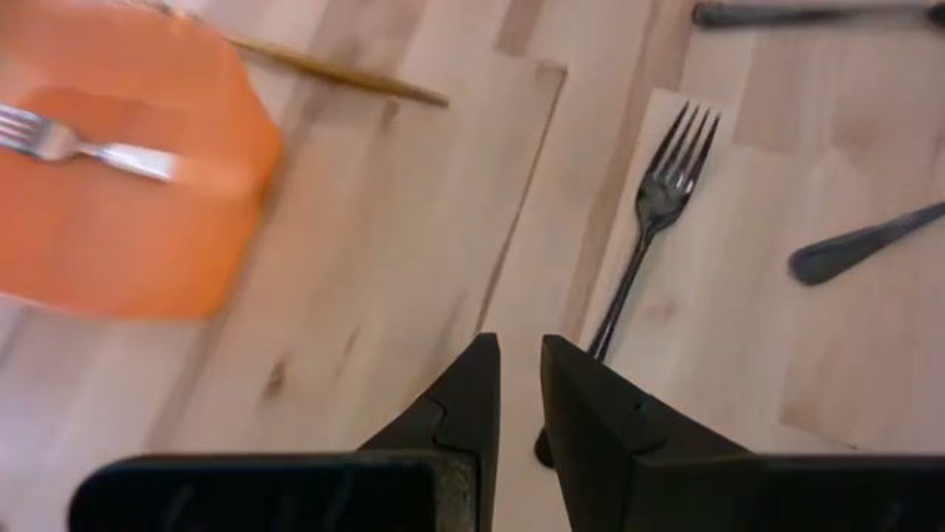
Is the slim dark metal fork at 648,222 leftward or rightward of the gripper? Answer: right
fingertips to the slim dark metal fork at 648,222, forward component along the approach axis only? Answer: 124mm
